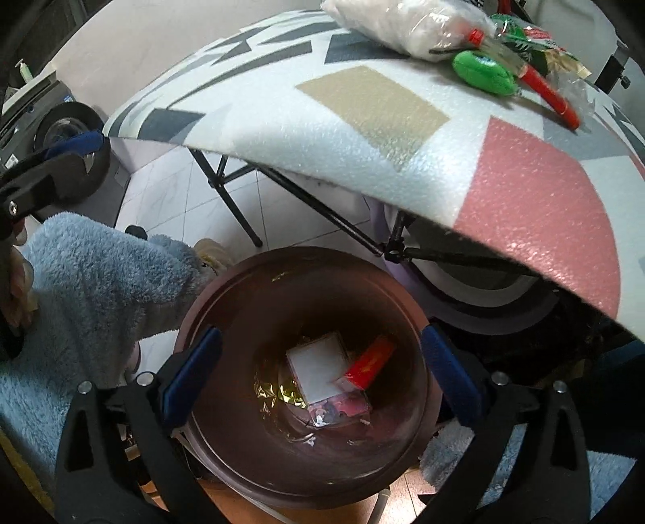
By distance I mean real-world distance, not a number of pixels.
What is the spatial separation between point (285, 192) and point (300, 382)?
0.56 meters

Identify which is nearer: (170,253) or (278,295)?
(278,295)

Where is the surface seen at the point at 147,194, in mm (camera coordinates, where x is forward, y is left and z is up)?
(935, 836, 303)

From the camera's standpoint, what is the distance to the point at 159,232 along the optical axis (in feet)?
2.60

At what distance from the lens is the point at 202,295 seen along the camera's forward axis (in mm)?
238

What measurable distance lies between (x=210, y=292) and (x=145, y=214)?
935 mm

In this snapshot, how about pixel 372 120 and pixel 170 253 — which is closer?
pixel 372 120

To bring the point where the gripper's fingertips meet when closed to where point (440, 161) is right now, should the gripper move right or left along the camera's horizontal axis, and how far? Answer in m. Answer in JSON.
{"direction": "right", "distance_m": 0.041}

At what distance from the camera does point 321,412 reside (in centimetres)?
35.5

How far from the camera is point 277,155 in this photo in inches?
3.91

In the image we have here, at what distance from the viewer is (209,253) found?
1.838ft

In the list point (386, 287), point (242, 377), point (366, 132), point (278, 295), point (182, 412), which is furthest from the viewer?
point (242, 377)

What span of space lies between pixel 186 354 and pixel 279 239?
1.988ft

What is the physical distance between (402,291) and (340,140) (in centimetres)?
15.5

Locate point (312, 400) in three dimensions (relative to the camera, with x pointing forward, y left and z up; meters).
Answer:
(0.366, 0.018, -0.238)

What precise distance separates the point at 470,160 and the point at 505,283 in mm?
344

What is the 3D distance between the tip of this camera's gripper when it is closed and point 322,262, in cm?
11.9

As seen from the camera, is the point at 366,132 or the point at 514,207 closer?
the point at 514,207

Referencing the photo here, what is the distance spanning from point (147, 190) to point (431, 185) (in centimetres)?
128.9

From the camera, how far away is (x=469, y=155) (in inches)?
2.91

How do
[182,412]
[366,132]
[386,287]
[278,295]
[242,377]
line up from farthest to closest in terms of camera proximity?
[242,377] > [278,295] > [386,287] > [366,132] > [182,412]

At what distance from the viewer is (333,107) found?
3.88 inches

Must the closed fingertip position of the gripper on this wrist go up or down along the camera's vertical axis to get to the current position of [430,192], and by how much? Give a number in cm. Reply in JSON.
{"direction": "up", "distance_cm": 5.9}

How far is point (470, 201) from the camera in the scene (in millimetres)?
70

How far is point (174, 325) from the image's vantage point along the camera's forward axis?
334 mm

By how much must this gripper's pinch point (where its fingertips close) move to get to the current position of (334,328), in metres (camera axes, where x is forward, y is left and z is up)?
(0.287, -0.018, -0.084)

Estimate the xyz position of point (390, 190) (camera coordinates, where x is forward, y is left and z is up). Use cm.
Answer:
(8.0, -2.3, 2.3)
